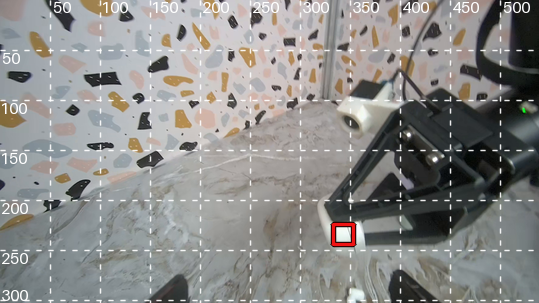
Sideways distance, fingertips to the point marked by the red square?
Right: 1.5 in
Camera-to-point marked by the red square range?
5.5 in
